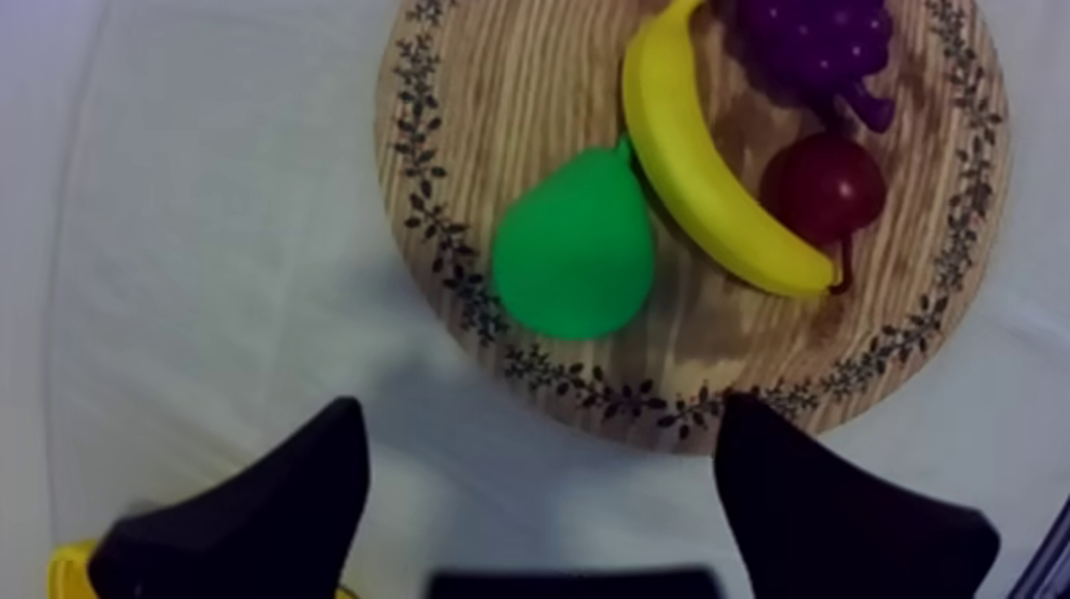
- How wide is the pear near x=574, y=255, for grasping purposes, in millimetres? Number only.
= 70
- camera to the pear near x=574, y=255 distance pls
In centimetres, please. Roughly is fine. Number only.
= 25
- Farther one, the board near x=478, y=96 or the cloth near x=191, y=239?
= cloth
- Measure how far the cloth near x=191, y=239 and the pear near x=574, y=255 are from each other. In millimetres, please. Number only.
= 243
